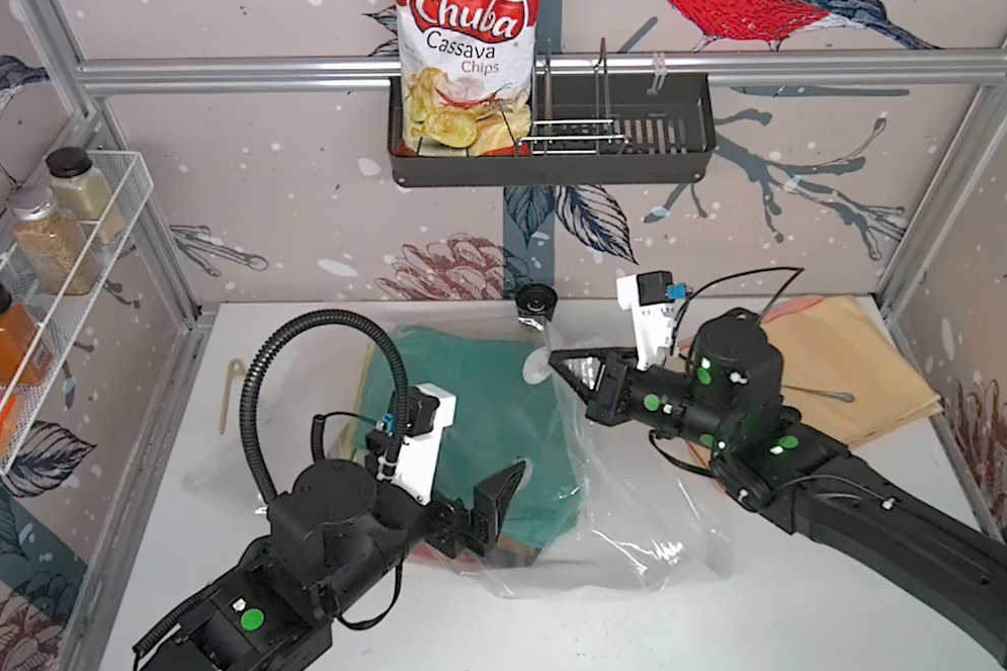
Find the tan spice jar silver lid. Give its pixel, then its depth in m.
(51, 250), 0.767 m
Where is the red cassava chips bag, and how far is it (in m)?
(464, 5), 0.786 m
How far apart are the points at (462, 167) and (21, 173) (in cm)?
52.7
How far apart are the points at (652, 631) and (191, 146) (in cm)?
92.1
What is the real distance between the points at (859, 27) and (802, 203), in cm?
28.8
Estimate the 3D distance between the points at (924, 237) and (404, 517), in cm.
98.5
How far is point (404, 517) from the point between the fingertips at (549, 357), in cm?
24.8
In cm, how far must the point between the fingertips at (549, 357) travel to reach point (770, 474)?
25.6
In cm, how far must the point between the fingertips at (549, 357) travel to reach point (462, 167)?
30.5
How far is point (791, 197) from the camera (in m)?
1.169
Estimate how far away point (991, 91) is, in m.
0.974
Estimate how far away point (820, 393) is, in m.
1.112
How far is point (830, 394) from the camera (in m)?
1.116
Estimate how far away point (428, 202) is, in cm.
115.8
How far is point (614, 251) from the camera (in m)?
1.237
